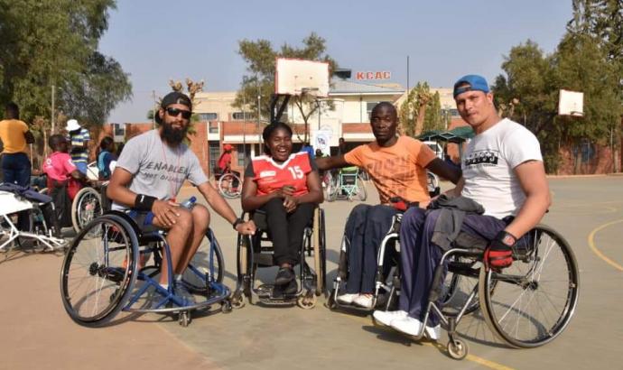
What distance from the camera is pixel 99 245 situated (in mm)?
4594

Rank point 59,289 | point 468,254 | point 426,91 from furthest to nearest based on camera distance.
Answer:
point 426,91
point 59,289
point 468,254

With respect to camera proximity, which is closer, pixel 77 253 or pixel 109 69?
pixel 77 253

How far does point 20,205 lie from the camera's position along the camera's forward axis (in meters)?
6.50

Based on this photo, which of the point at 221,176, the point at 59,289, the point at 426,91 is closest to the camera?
the point at 59,289

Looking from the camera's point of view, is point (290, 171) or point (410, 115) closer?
point (290, 171)

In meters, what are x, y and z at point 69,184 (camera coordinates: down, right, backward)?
(-0.01, -3.48, -8.49)

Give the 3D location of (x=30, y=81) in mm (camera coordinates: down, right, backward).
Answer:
(-4645, -12636, -26578)

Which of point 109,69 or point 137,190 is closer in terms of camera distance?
point 137,190

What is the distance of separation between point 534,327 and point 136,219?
284 cm

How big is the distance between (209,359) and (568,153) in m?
37.7

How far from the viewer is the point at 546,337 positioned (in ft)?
11.8

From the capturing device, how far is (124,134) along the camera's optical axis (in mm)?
41125

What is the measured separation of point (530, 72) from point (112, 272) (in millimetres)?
35771

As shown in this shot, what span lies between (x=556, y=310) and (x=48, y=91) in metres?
27.1

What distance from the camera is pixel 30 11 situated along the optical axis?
25.5 meters

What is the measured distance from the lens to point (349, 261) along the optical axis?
13.8ft

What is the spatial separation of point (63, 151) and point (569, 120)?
3282 centimetres

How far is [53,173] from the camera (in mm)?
8219

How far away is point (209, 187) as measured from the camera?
477 cm

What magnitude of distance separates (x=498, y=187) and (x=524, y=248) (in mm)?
406

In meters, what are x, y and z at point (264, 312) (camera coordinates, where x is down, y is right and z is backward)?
(0.96, -0.36, -4.46)

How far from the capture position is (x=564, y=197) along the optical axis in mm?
16234
